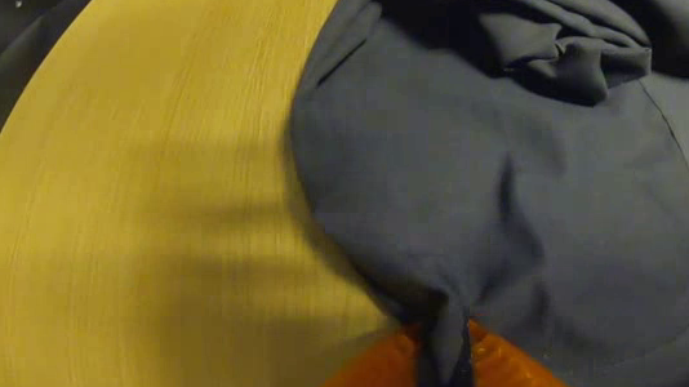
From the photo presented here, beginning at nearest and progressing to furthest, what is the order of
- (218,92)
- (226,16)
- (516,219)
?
(516,219)
(218,92)
(226,16)

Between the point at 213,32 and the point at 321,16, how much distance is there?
0.09m

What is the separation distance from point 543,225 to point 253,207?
12.7 centimetres

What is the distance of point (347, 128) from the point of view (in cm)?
19.8

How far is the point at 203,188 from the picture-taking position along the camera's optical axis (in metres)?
0.20

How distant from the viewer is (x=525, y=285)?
0.459 ft

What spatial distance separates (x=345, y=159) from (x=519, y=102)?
9.3 cm

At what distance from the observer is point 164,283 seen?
176 mm

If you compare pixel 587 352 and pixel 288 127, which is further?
pixel 288 127

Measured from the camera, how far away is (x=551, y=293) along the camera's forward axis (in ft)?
0.45

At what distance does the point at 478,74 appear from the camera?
203mm

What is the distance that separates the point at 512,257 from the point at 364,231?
59 mm

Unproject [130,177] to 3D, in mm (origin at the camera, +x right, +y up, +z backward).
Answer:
(-124, 7, -216)

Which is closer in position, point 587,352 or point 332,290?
point 587,352

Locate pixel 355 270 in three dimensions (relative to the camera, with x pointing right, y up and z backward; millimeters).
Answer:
(3, -35, -163)

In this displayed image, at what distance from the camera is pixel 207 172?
207 mm

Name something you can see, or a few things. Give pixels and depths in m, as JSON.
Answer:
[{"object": "pale wooden counter", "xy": [141, 192], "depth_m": 0.208}]

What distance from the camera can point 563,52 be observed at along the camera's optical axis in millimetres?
178
